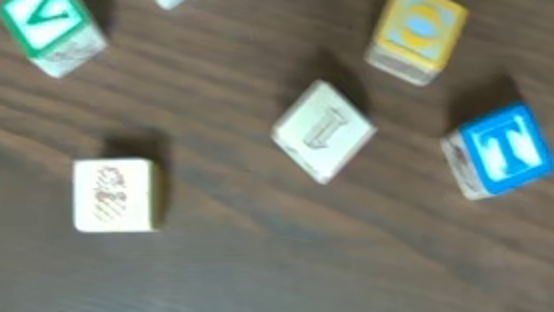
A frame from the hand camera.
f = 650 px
### In the image, which direction should the plain block near [323, 131] be nudged to increase its distance from the green-framed cube near [47, 19], left or right?
right

### If I nudge the green-framed cube near [47, 19] closer to the plain block near [323, 131], which way does it travel in the photo, right or left?
right

### Which of the green-framed cube near [47, 19] or the plain block near [323, 131] would a wiper moving upward from the image's bottom border reach sooner?
the plain block

### If the photo is revealed on screen with an upward wipe, which of the green-framed cube near [47, 19] or the plain block near [323, 131] shows up first?
the plain block

